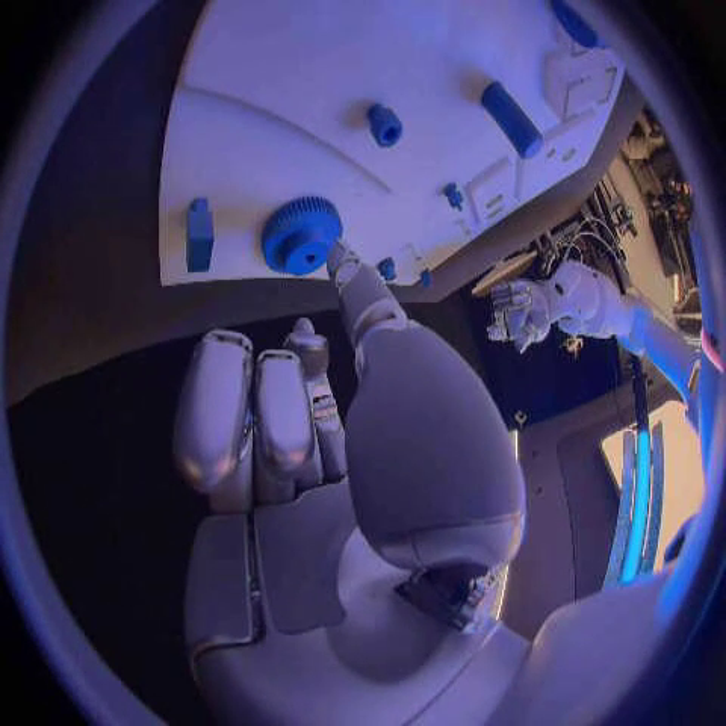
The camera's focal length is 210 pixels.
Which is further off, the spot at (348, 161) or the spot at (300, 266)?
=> the spot at (300, 266)
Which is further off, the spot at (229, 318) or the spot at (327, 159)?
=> the spot at (229, 318)
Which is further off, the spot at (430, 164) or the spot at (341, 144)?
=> the spot at (430, 164)
